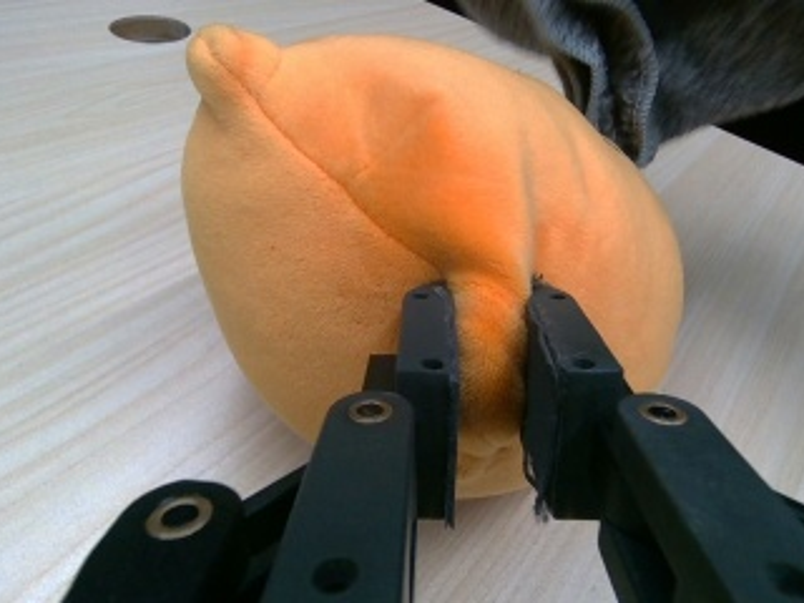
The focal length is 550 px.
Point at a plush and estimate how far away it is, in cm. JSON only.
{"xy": [398, 169], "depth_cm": 9.7}
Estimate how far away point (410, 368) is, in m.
0.075
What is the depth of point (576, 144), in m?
0.119
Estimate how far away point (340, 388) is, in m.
0.107
